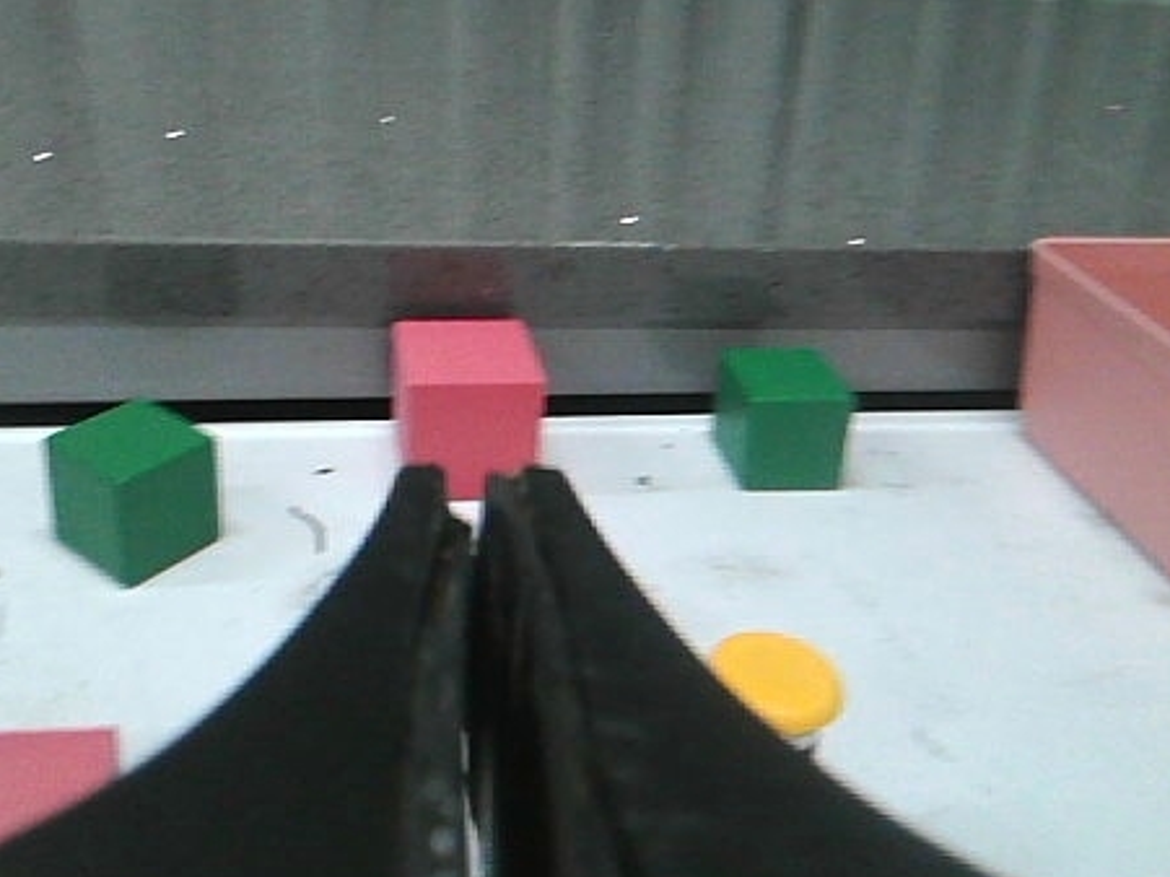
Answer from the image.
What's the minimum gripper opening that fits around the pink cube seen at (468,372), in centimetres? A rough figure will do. 6 cm
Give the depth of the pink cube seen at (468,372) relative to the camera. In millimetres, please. 545 mm
